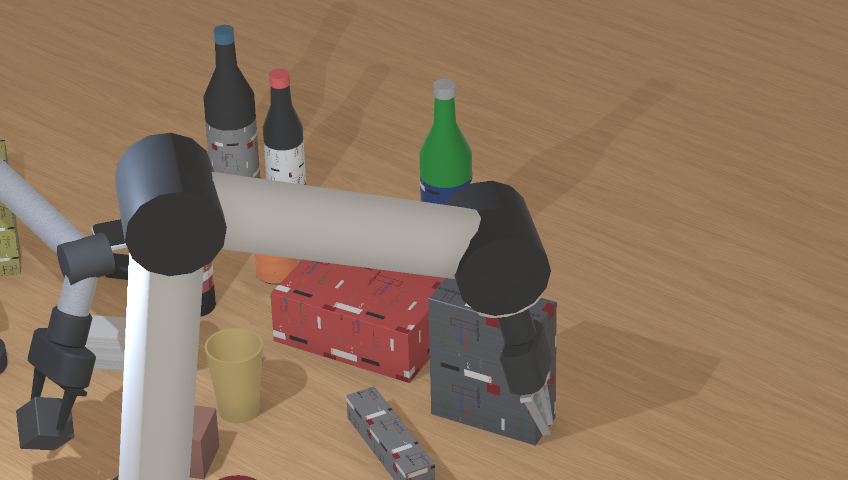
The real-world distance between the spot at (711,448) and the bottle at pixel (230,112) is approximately 3 ft.
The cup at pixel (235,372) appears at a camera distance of 11 ft.
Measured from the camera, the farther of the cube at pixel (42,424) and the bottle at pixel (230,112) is the bottle.
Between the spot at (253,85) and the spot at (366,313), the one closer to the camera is the spot at (366,313).
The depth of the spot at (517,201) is 10 ft.
